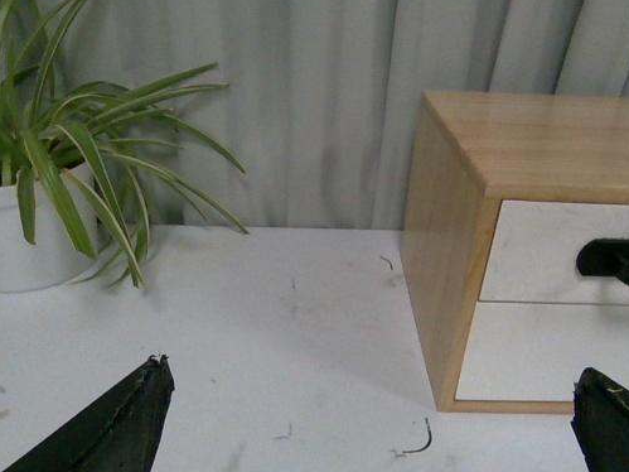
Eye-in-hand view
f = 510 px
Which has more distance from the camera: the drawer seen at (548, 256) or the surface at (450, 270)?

The surface at (450, 270)

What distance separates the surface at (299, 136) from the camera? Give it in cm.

Around 64.0 cm

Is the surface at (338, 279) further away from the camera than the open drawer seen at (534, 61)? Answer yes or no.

Not visible

